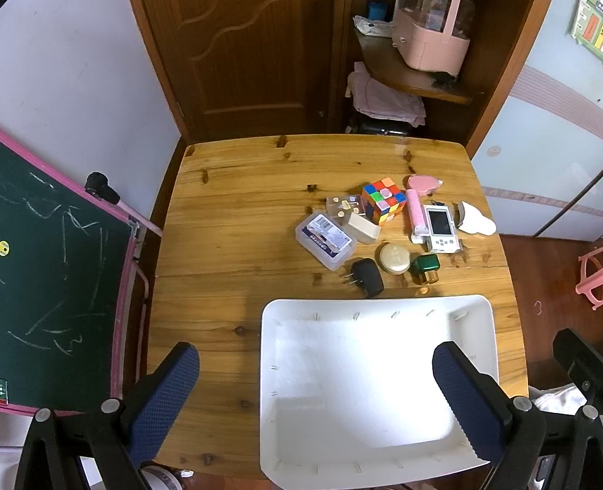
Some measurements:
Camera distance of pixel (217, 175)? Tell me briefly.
Along the camera's viewing axis, pixel (217, 175) is 0.554 m out.
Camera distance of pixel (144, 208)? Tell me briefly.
Along the camera's viewing axis, pixel (144, 208) is 1.177 m out.
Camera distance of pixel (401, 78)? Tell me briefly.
Along the camera's viewing axis, pixel (401, 78) is 0.649 m out.
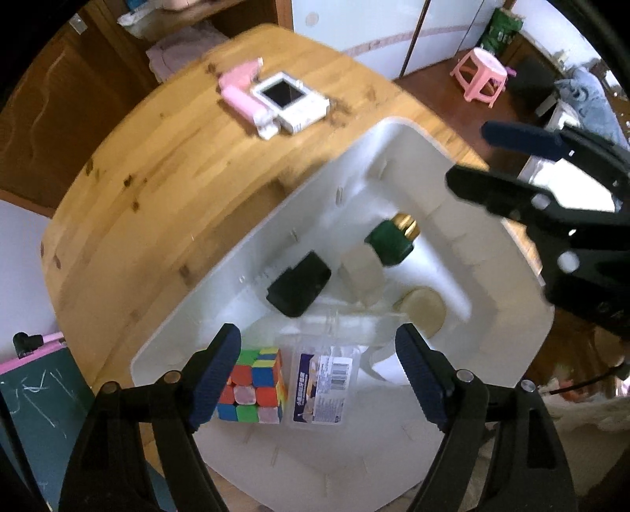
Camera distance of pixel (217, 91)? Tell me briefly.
Along the camera's viewing axis, pixel (217, 91) is 0.268 m out.
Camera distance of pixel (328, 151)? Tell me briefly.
Along the camera's viewing axis, pixel (328, 151) is 0.253 m out.
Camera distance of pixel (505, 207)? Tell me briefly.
Along the camera's viewing axis, pixel (505, 207) is 0.073 m out.
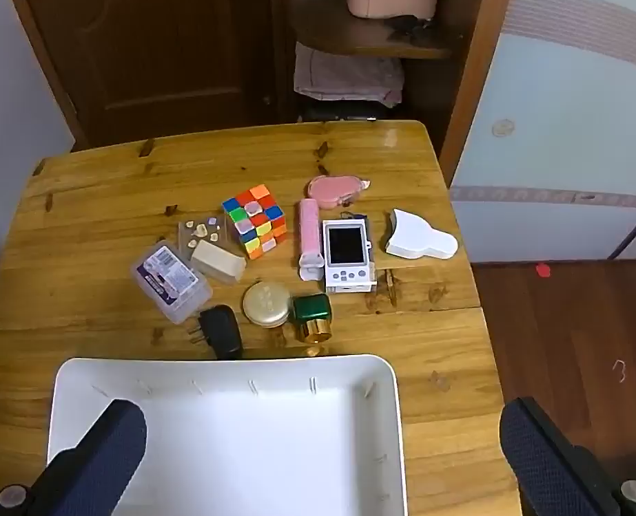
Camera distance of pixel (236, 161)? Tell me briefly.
Along the camera's viewing axis, pixel (236, 161) is 0.596 m out.
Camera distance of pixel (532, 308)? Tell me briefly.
Along the camera's viewing axis, pixel (532, 308) is 1.201 m out.
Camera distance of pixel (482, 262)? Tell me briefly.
Along the camera's viewing axis, pixel (482, 262) is 1.272 m out.
